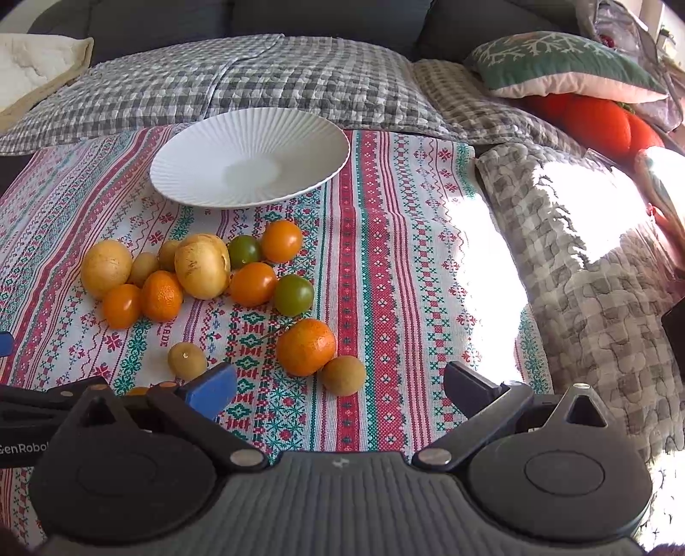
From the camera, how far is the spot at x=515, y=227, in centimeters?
31.3
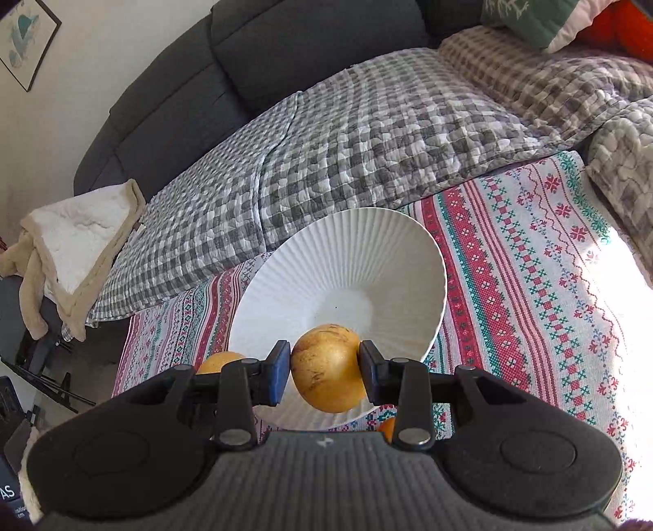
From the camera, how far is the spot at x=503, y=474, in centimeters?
4.0
